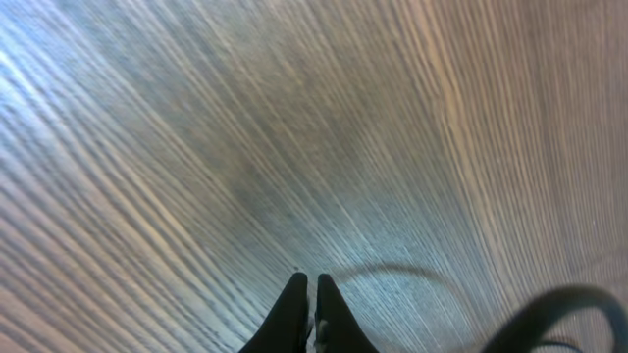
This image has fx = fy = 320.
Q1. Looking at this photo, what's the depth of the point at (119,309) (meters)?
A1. 0.152 m.

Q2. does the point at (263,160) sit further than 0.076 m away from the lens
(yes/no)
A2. Yes.

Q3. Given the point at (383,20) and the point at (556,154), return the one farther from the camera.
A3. The point at (556,154).

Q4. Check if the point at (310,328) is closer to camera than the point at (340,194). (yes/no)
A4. No.

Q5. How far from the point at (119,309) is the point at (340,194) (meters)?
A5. 0.119 m.

